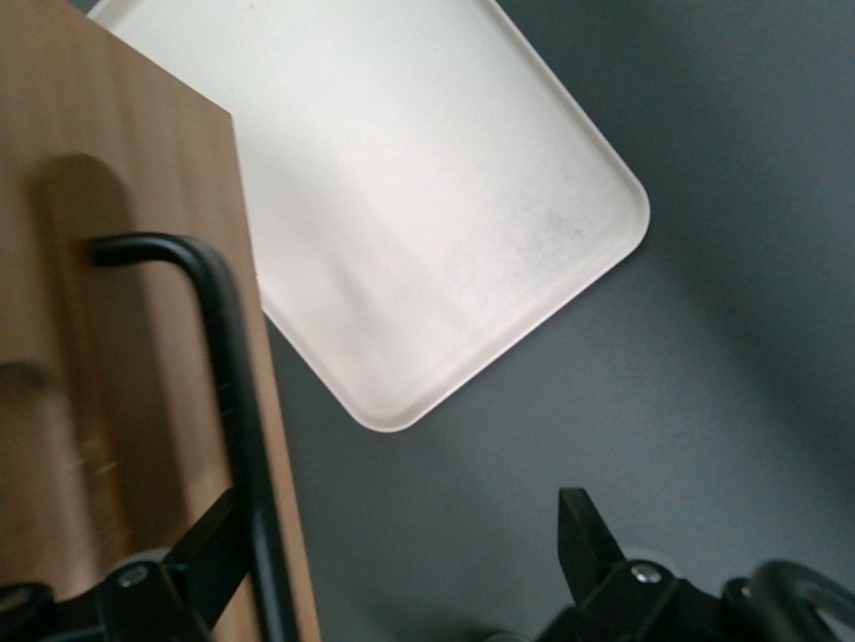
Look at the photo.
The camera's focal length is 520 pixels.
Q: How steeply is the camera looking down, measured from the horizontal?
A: about 81 degrees
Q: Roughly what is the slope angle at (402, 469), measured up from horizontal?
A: about 0 degrees
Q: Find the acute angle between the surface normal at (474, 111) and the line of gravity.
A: about 0 degrees
